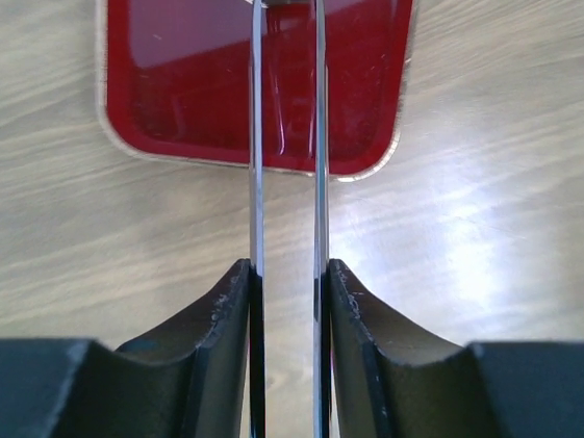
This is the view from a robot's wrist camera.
How far does the camera sit from the spot at pixel (x=134, y=332)?
(a) 14 centimetres (b) 28 centimetres (c) 57 centimetres (d) 115 centimetres
Answer:
(b) 28 centimetres
Let me know the depth of the spot at pixel (x=537, y=198).
(a) 88 centimetres (b) 47 centimetres (c) 25 centimetres
Answer:
(c) 25 centimetres
How far does the spot at pixel (x=59, y=295) lie from the point of view of this shot?
(a) 28 centimetres (b) 47 centimetres (c) 81 centimetres (d) 16 centimetres
Answer:
(a) 28 centimetres
How far off is the spot at pixel (x=580, y=182) from the spot at pixel (x=59, y=295)?
(a) 105 centimetres (b) 35 centimetres (c) 60 centimetres
Answer:
(b) 35 centimetres
Q: distance between the spot at pixel (x=177, y=219) and the spot at pixel (x=537, y=198)?
(a) 23 centimetres (b) 52 centimetres (c) 34 centimetres
Answer:
(a) 23 centimetres
From the spot at pixel (x=134, y=332), how far is the spot at pixel (x=435, y=107)?
(a) 53 centimetres (b) 25 centimetres
Answer:
(b) 25 centimetres
